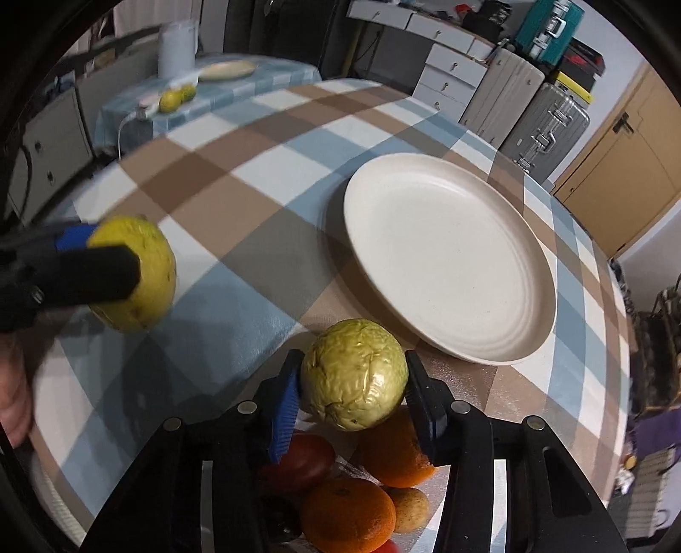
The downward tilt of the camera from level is 57 degrees.
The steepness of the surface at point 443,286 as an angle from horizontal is 0 degrees.
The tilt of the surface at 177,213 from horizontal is 0 degrees.
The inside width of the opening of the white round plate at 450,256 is 191 mm.
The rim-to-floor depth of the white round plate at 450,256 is 23 mm.
